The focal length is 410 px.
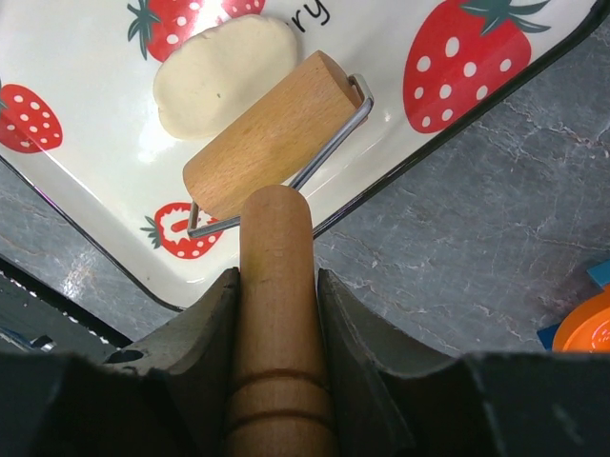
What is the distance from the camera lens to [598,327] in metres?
0.257

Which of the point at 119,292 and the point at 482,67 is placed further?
the point at 119,292

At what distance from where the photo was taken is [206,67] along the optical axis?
24.7 cm

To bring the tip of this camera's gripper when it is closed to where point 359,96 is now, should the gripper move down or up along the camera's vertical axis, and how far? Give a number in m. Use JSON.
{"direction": "up", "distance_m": 0.080}

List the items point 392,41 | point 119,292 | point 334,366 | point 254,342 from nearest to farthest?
point 334,366, point 254,342, point 392,41, point 119,292

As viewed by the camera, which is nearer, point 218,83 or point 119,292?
point 218,83

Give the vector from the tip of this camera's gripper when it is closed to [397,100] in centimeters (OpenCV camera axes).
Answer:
(6.3, -9.4, 9.7)

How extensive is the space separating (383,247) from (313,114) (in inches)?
5.36

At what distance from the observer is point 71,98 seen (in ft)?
0.885

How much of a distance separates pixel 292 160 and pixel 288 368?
4.50 inches

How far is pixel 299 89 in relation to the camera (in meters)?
0.184

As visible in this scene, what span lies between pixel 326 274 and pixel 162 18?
19.9cm

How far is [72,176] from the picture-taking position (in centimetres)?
29.5

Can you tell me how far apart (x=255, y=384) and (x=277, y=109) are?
0.419 ft

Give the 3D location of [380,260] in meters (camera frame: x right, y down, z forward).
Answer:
(0.054, 0.023, 0.297)

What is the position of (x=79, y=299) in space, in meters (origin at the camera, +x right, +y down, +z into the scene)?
(-0.199, 0.063, 0.351)

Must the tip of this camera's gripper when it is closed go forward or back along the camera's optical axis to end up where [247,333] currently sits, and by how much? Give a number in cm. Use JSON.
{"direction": "back", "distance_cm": 3.6}

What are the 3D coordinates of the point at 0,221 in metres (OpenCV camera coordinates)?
(-0.252, -0.006, 0.326)

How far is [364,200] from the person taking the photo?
0.278 metres

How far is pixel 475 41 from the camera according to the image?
229 mm

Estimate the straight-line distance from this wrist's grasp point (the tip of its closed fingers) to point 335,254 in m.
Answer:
0.154

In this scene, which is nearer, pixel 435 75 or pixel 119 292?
pixel 435 75

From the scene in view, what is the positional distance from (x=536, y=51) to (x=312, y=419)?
0.230m

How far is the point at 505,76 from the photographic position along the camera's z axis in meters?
0.236

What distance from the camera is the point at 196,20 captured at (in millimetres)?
240

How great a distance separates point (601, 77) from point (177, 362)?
26.8 centimetres

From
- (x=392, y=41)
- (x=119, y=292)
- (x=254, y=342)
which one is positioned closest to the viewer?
(x=254, y=342)
